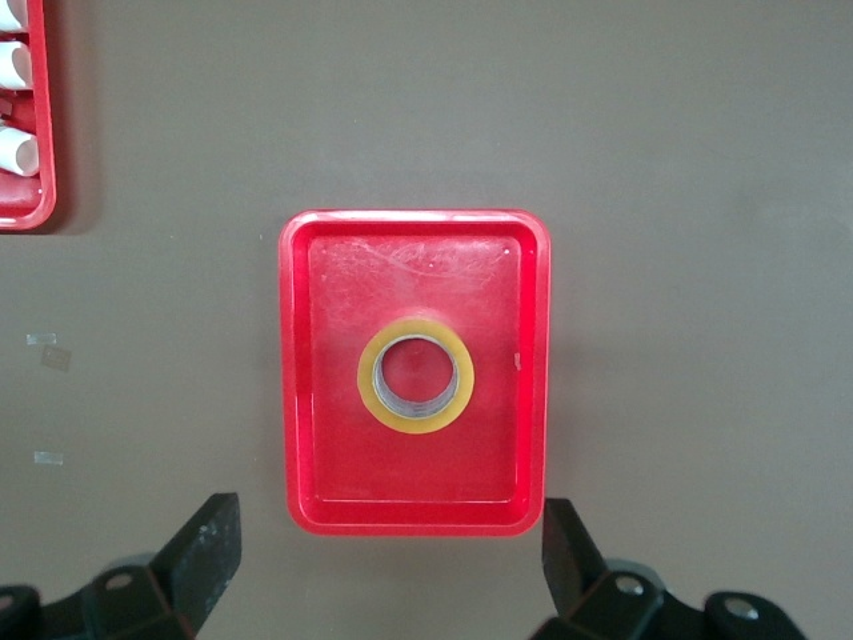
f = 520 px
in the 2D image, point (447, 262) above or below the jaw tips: above
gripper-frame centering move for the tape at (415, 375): left 0.1 centimetres and down 4.0 centimetres
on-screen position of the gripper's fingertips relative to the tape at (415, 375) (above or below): below
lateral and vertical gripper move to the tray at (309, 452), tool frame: left 11.3 centimetres and down 12.3 centimetres
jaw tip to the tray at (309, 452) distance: 40.8 centimetres
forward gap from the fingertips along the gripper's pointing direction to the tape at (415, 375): 37.9 centimetres
